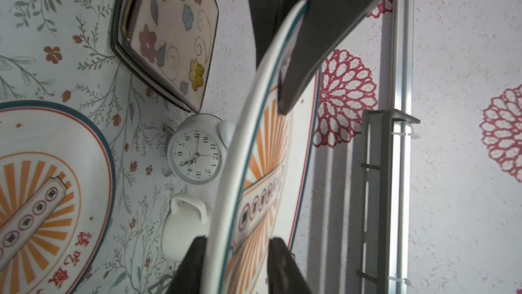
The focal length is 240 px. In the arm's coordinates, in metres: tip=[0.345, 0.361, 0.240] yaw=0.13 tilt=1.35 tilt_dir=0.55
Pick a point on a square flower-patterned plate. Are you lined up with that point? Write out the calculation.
Square flower-patterned plate: pixel (172, 13)
Spot straight below the gripper: (238, 252)
Gap right in the picture ≈ 0.228 m (as if seen from straight overhead; perspective puts the point's pixel left of the landing spot)
Gap up in the picture ≈ 0.168 m
Picture right, in the arm's axes = (cos(yaw), sin(yaw)) = (cos(0.13), sin(0.13)) = (0.992, 0.130)
Picture up, in the arm's axes = (-sin(yaw), cos(yaw)) = (-0.130, 0.992)
Move = gap right × picture right + gap up × picture up = 0.228 × (0.992, 0.130) + 0.168 × (-0.130, 0.992) = (0.204, 0.196) m
Target = tip + move = (0.345, 0.361) + (0.204, 0.196) = (0.549, 0.557) m
Distance to move = √(0.204² + 0.196²) = 0.283 m
Lined up (within 0.02 m)? 0.283 ≥ 0.02, so no
